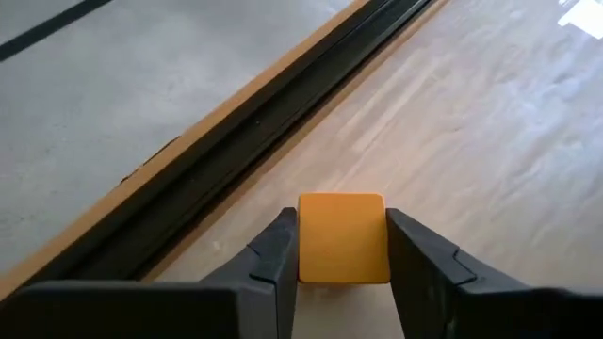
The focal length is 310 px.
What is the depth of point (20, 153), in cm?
86.6
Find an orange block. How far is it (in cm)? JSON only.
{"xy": [342, 217], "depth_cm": 9.5}
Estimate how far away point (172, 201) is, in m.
0.121
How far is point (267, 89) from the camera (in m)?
0.143
